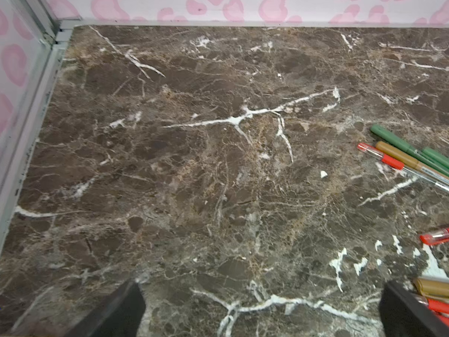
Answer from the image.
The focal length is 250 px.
Compared with the jaws, the tan pen at (x=381, y=145) is off to the right.
In the pointing direction, the distance still to close between the jaws and the tan pen at (x=381, y=145) is twenty-six centimetres.
